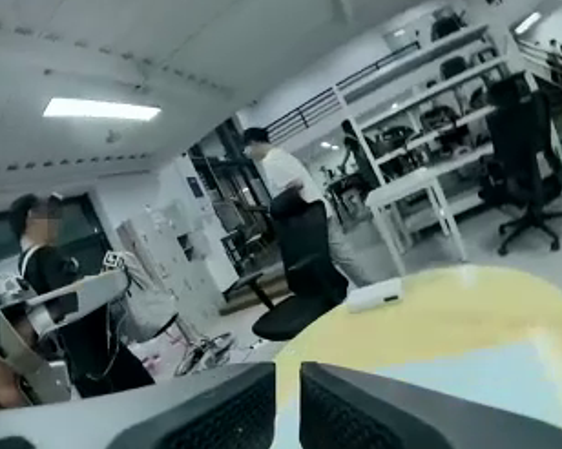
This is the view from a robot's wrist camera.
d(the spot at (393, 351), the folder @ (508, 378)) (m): 0.205
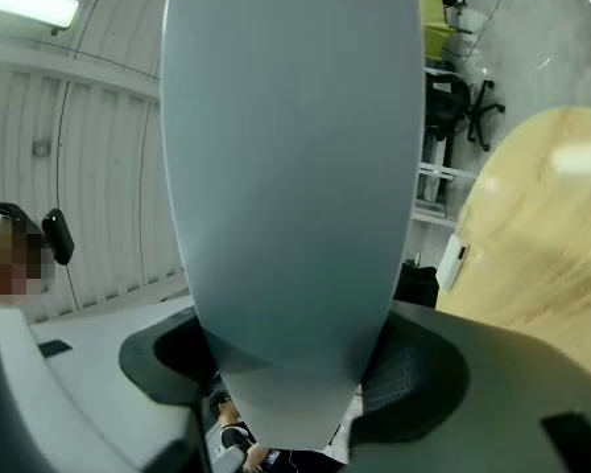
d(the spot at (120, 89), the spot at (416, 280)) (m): 2.454
